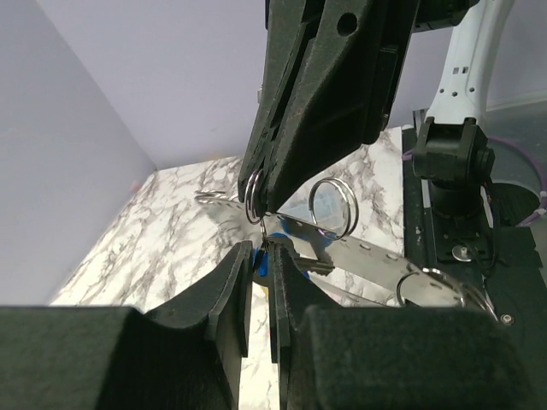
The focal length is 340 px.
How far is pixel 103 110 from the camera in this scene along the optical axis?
0.877m

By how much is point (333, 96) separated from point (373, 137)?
0.158ft

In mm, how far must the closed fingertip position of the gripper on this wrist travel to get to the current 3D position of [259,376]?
335

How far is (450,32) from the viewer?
1.988ft

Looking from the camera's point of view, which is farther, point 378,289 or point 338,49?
point 378,289

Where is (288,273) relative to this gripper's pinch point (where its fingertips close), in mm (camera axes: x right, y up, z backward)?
(10, -1, 45)

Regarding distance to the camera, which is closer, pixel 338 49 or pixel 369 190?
pixel 338 49

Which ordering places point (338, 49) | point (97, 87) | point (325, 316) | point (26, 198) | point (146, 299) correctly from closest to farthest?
point (325, 316)
point (338, 49)
point (146, 299)
point (26, 198)
point (97, 87)

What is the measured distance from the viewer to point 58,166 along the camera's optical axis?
75.7 centimetres

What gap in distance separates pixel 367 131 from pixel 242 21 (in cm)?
61.6

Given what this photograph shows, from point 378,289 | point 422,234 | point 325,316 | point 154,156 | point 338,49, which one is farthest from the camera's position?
point 154,156

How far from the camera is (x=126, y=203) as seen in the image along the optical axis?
92.1 cm

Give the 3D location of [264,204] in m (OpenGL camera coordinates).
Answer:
(-0.005, 0.002, -0.140)

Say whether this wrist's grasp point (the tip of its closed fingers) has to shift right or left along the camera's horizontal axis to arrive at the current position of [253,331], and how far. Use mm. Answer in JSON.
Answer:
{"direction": "left", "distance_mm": 26}

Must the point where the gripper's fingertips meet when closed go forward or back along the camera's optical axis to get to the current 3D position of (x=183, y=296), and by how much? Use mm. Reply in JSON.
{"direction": "back", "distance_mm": 63}

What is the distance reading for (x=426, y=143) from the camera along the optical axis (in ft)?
1.371

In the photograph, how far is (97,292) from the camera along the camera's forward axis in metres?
0.668

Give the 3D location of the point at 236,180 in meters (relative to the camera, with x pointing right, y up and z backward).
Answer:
(-0.095, 0.068, -0.794)

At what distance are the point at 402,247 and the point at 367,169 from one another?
0.679 ft

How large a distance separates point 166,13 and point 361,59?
2.330 feet

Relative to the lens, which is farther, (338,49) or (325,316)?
(338,49)

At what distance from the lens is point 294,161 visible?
0.468 feet

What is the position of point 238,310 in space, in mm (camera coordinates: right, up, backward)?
(-12, -31, -103)

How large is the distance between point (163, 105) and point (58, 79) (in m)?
0.237

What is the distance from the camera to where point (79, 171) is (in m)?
0.802

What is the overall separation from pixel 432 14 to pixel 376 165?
41.8 centimetres

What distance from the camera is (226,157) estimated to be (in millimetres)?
940
